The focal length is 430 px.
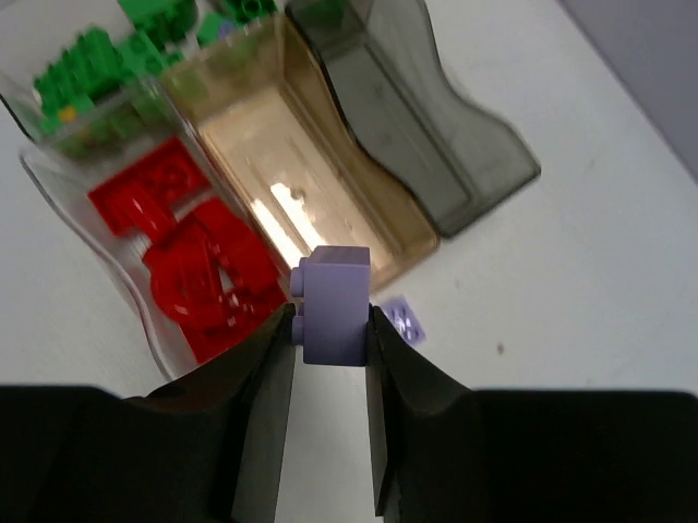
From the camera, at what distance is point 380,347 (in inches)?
4.11

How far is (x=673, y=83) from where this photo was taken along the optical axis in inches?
12.27

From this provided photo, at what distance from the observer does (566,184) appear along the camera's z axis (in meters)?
0.33

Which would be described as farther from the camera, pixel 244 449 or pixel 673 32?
pixel 673 32

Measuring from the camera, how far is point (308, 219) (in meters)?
0.29

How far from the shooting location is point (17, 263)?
0.27 m

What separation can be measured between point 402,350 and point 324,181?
21.3cm

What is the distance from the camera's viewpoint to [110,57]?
244 millimetres

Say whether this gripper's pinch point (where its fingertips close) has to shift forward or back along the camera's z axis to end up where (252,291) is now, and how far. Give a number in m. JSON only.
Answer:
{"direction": "forward", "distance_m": 0.091}

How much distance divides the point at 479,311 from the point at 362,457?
129 millimetres

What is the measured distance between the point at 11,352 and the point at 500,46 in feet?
1.31

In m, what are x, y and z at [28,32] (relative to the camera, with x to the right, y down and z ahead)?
(-0.211, -0.156, 0.279)

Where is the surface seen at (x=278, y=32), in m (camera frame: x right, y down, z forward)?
(-0.041, -0.137, 0.247)

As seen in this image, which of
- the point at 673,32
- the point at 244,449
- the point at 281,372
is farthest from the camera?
the point at 673,32

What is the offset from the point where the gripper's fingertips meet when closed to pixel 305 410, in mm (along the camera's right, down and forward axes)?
(-22, 77, 132)

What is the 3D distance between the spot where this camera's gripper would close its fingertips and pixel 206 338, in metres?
0.13

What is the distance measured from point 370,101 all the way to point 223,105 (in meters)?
0.10

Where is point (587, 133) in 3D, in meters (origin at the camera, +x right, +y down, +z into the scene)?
(0.187, -0.106, 0.332)

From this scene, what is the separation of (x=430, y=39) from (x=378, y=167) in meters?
0.09

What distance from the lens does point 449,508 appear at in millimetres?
40

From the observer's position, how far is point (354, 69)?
1.010 feet

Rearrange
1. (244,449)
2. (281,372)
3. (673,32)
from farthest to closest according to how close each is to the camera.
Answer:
(673,32), (281,372), (244,449)

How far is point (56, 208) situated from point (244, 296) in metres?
0.11

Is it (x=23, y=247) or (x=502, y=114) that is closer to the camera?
(x=23, y=247)

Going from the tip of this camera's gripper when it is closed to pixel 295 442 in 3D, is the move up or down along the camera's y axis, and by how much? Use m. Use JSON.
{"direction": "down", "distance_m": 0.098}

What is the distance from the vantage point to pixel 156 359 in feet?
0.89

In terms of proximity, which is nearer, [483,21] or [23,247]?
[23,247]
